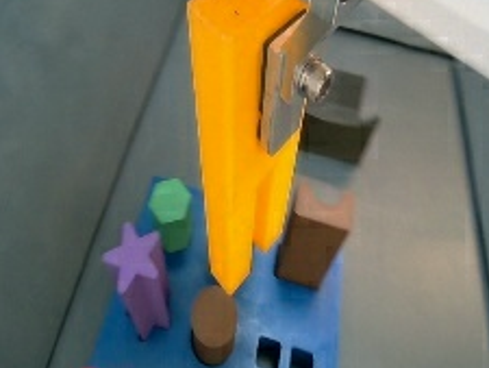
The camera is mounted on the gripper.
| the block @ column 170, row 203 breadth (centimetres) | 3.3 |
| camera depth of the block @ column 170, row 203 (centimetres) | 33.6 |
